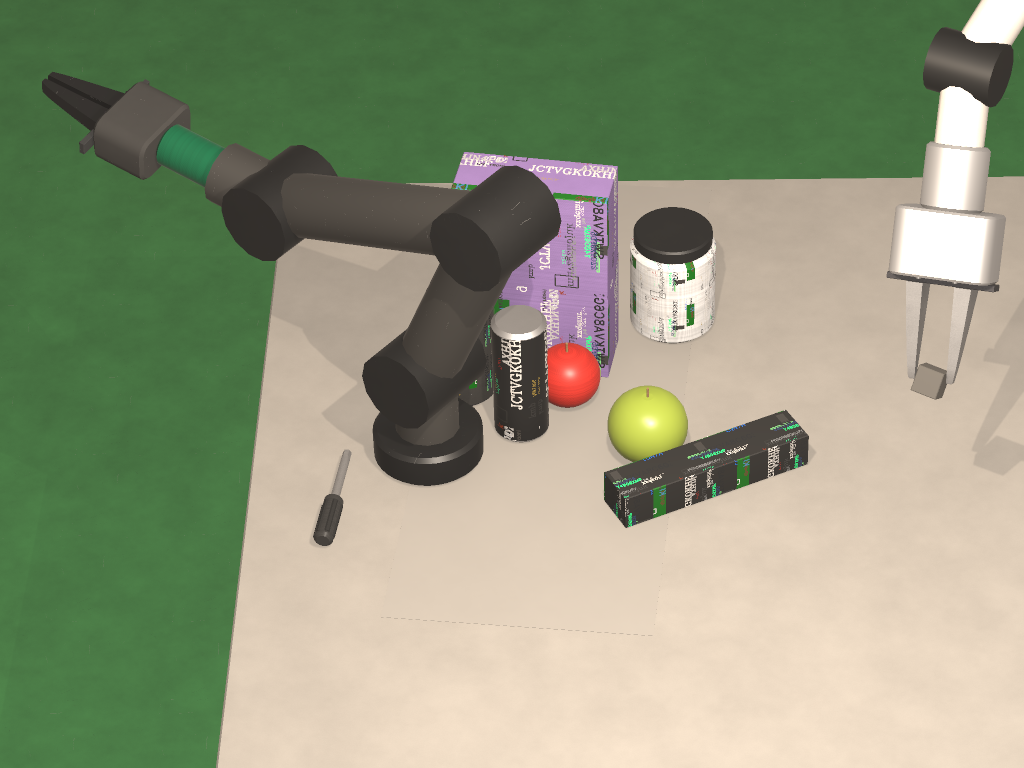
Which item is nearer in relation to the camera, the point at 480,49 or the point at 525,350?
the point at 525,350

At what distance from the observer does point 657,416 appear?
3.043 m

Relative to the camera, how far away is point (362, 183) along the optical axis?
298.6 cm

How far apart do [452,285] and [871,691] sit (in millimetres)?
520

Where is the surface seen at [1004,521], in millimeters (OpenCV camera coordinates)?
(461, 129, 3014)

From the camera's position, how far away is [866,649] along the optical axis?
2.888 meters

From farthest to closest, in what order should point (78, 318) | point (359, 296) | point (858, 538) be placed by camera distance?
point (78, 318) > point (359, 296) > point (858, 538)

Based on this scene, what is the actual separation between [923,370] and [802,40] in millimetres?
2175

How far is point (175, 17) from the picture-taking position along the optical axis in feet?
16.796

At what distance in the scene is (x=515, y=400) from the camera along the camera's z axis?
3080 millimetres

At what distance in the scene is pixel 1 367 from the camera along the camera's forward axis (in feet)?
14.602

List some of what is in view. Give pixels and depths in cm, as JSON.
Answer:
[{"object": "screwdriver", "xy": [332, 506], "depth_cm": 302.4}, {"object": "can", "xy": [520, 373], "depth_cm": 305.8}]

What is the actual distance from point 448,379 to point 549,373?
14.6 cm

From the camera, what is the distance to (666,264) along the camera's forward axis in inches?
124.63

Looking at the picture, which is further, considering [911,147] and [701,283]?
[911,147]

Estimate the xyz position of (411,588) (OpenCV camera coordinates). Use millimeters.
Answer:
(-92, 188, 2963)

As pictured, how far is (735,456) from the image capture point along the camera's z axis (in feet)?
9.965

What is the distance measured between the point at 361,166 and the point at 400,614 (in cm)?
193.7
